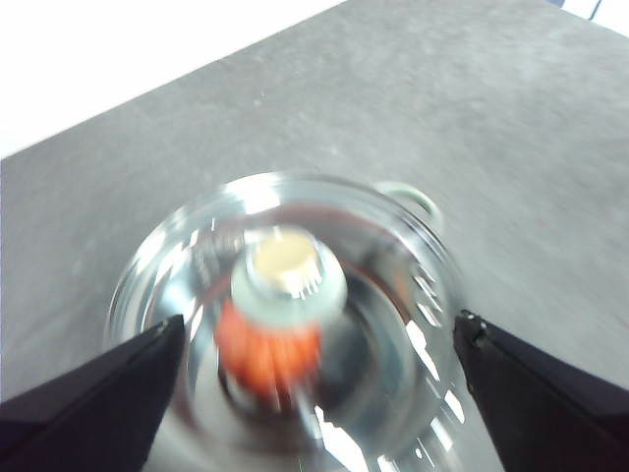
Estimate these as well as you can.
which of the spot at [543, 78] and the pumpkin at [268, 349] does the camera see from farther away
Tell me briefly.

The spot at [543, 78] is further away.

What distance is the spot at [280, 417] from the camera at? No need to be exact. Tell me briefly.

Its depth is about 35 centimetres.

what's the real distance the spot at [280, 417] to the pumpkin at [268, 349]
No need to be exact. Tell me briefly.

Somewhere around 8 centimetres.

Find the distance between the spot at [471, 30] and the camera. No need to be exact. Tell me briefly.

That's 75 centimetres.

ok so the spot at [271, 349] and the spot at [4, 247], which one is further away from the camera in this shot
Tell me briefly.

Probably the spot at [4, 247].

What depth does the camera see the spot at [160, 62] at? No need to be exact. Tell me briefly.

That's 67 centimetres.

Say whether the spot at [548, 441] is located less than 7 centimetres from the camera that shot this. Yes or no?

no

